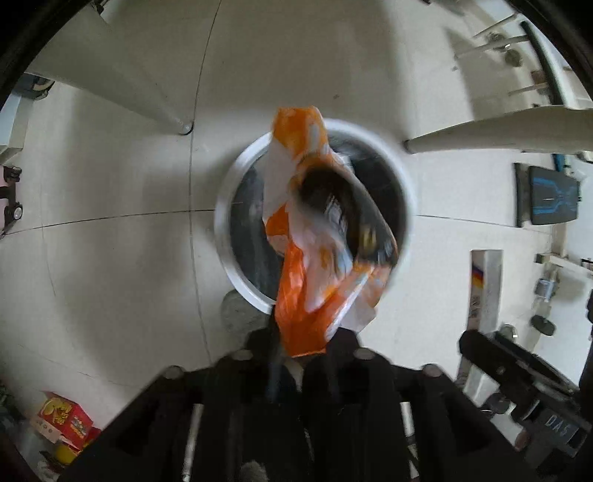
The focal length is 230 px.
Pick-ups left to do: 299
Quick sanity check: the white round bin at (x=222, y=208) more than 430mm out from the camera? (Y/N)
=> N
Between the spot at pixel (x=129, y=266) and the spot at pixel (x=386, y=187), which is nearer the lens? Reply in plain English.
=> It looks like the spot at pixel (x=386, y=187) is nearer.
So how far is the spot at pixel (x=429, y=330) from the white round bin at (x=222, y=208)? [millimeters] Reply in plain English.
=> Best guess: 803mm.
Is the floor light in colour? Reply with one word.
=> Yes
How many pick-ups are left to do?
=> There are 299 pick-ups left to do.
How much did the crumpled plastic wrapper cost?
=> The photo can't show that.
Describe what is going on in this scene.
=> A black gripper is holding a crumpled orange and white plastic wrapper over a round container with a pale rim. The container stands on a light tiled floor, with pale legs of furniture nearby. Various other items are scattered around the edges of the view.
